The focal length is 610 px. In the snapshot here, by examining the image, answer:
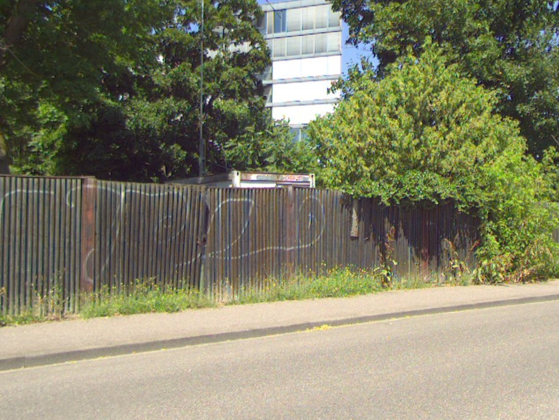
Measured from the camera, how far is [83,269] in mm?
9619

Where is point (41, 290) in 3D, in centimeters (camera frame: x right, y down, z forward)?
(-352, 115, 911)

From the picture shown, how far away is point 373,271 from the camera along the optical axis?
13410mm

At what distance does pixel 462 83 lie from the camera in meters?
18.7

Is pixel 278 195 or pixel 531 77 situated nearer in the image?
pixel 278 195

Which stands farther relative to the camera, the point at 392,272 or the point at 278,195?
the point at 392,272

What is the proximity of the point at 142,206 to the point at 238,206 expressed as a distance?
191cm

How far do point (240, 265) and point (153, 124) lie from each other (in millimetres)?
17590

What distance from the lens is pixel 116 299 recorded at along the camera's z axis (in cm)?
955

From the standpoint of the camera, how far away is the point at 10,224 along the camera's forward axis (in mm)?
8980

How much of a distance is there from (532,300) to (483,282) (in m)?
2.14

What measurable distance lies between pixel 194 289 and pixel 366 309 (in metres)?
2.92

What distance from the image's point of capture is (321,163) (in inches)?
846

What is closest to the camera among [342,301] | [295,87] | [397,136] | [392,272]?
[342,301]

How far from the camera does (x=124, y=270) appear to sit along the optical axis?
33.0 ft

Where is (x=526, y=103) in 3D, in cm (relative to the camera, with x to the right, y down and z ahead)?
(853, -351, 2113)

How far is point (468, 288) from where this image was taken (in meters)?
12.7

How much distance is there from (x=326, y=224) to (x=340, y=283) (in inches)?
50.2

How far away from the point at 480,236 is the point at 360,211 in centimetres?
407

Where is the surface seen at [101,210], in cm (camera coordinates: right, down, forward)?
(-283, 1, 979)

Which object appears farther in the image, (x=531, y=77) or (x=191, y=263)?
(x=531, y=77)

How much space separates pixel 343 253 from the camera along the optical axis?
12.9 meters

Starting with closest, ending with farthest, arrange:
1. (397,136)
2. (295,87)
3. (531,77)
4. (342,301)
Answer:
(342,301)
(397,136)
(531,77)
(295,87)
